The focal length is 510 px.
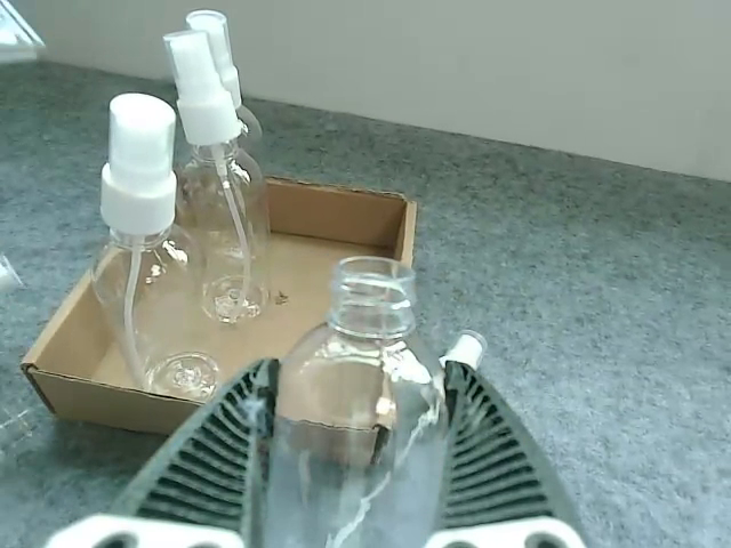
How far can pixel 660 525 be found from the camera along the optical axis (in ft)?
0.752

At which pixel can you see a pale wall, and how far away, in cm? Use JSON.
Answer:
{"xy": [514, 69], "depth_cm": 41.7}

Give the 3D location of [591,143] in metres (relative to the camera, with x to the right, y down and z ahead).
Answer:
(0.184, -0.114, 0.447)

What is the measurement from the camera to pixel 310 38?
429 mm

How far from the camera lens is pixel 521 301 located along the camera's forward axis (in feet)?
1.046

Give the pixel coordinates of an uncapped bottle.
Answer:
[366,320]

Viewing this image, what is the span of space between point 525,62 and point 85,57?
0.392 m

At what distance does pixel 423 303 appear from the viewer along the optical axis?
0.309m

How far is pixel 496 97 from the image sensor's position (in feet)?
1.429

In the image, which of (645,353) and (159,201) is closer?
(159,201)

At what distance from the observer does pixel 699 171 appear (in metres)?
0.447

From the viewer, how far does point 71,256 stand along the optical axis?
1.012 feet

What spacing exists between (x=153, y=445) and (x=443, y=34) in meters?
0.355

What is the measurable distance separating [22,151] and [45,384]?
0.242 meters

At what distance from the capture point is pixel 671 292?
0.338 meters

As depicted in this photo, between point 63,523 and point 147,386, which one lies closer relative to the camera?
point 63,523

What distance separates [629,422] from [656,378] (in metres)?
0.038

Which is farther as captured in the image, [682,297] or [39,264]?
[682,297]

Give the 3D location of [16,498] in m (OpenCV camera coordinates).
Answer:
(-0.149, 0.092, 0.210)
